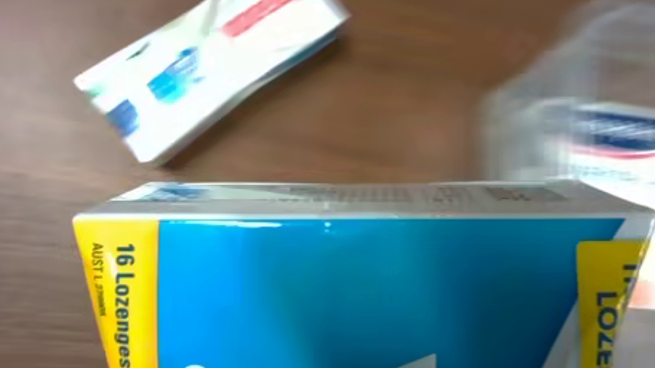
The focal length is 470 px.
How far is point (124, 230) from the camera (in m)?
0.062
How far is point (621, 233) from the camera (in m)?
0.063
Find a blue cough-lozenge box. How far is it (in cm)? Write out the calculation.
Position in the image: (345, 319)
Opposite edges: (97, 319), (619, 317)
Apparent size = √((619 - 97)² + (319 - 317)²) = 522 px
True size ≈ 7.2 cm
Distance = focal length · true size / apparent size = 470 · 7.2 / 522 = 6.5 cm
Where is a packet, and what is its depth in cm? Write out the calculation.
Position in the image: (165, 87)
Opposite edges: (186, 14), (245, 96)
Apparent size = √((245 - 186)² + (96 - 14)²) = 101 px
True size ≈ 4.5 cm
Distance = focal length · true size / apparent size = 470 · 4.5 / 101 = 20.9 cm
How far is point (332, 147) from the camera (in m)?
0.260
